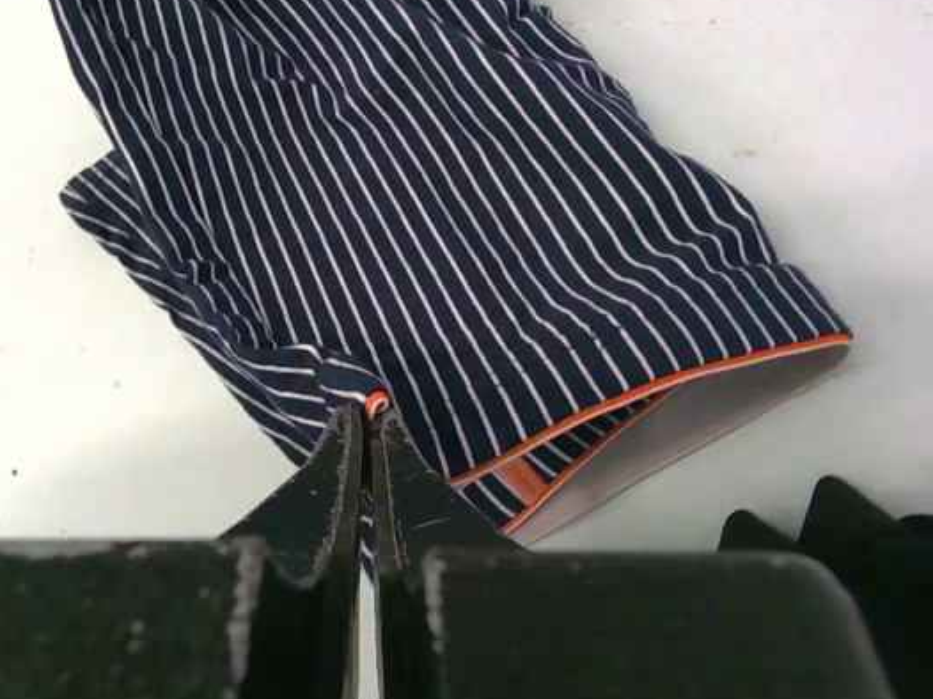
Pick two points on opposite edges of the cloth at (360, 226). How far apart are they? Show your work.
True size ≈ 16.8 cm
Edges: (208, 362), (572, 38)
Apparent size = √((572 − 208)² + (362 − 38)²) = 487 px
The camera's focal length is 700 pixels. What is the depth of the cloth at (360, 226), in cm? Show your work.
Depth = focal length × true size ÷ apparent size = 700 × 16.8 ÷ 487 = 24.1 cm
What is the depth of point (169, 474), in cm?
26.0
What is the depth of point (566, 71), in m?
0.23
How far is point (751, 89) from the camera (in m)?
0.22
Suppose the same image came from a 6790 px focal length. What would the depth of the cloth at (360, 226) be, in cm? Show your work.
Depth = focal length × true size ÷ apparent size = 6790 × 16.8 ÷ 487 = 234.2 cm
